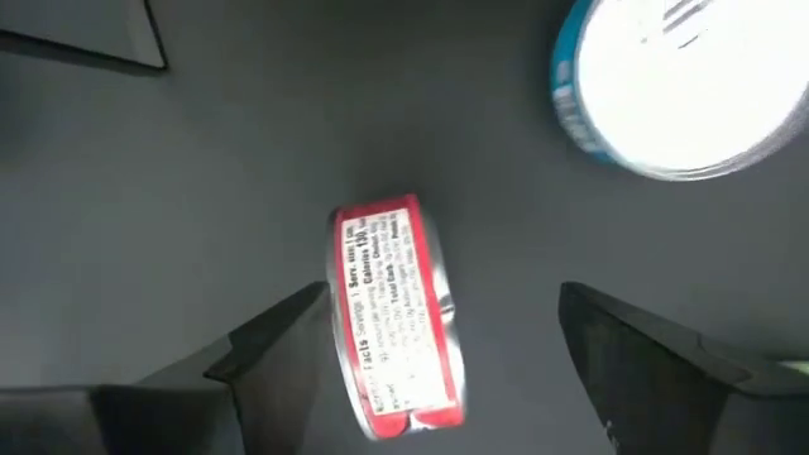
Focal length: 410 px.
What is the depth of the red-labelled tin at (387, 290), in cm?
11.5
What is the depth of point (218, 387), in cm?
5.5
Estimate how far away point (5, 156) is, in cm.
18.4
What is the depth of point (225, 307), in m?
0.199
